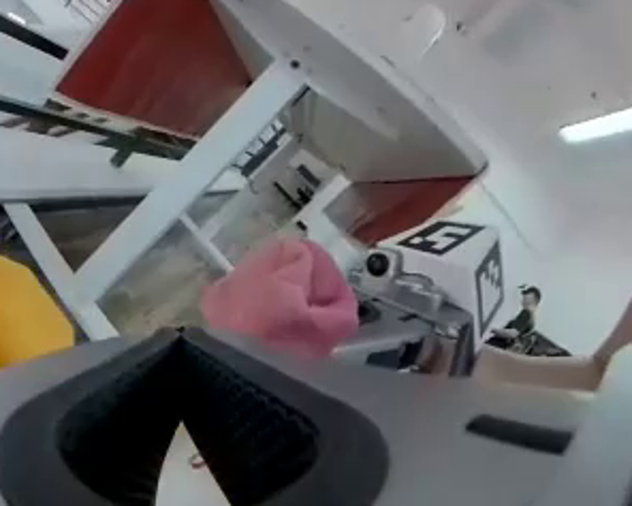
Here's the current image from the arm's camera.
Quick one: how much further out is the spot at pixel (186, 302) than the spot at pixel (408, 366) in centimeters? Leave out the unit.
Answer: 88.7
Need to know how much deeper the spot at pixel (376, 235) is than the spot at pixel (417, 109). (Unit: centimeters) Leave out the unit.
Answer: 22.5
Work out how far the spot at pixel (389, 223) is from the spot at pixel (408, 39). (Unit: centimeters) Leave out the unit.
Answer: 32.3
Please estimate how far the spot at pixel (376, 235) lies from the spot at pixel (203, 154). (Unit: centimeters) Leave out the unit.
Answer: 34.7
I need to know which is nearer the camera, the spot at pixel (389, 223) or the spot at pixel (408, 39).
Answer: spot at pixel (408, 39)
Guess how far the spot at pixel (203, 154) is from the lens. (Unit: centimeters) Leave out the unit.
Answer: 51.2
